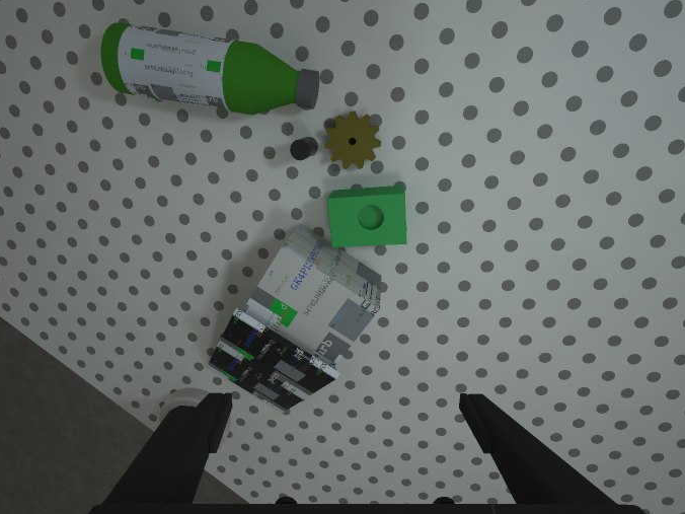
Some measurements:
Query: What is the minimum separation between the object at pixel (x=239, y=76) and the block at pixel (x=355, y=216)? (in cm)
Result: 7.5 centimetres
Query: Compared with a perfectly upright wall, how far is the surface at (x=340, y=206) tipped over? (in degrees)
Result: 90°
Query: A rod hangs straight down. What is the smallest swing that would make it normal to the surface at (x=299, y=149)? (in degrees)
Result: 0°
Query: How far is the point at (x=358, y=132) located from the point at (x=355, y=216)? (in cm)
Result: 7.4 centimetres
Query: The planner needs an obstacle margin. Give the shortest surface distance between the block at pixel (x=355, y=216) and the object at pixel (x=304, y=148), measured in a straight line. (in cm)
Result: 3.9 centimetres
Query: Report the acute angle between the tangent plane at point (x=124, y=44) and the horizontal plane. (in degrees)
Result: 23°
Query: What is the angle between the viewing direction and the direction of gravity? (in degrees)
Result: 21°
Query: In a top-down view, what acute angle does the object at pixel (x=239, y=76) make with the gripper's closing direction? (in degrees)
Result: 8°
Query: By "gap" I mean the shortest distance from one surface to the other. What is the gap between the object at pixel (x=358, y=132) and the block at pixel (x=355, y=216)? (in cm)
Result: 2.0 centimetres
